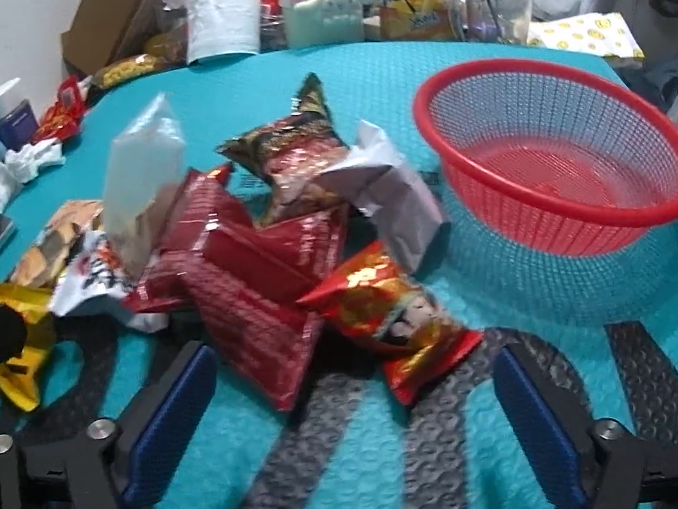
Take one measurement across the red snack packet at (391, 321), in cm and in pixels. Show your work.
Physical size ≈ 6.1 cm
Opposite edges: (336, 268), (445, 372)
Size in the image = sqrt((445 - 336)^2 + (372 - 268)^2) = 151 px
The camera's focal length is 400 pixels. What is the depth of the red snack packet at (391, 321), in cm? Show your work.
Distance from the camera = focal length * physical size / size in the image = 400 * 6.1 / 151 = 16.2 cm
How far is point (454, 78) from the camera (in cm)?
24.9
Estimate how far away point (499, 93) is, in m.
0.267
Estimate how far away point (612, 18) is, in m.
0.397
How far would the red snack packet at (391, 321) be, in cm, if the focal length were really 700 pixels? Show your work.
Distance from the camera = focal length * physical size / size in the image = 700 * 6.1 / 151 = 28.3 cm
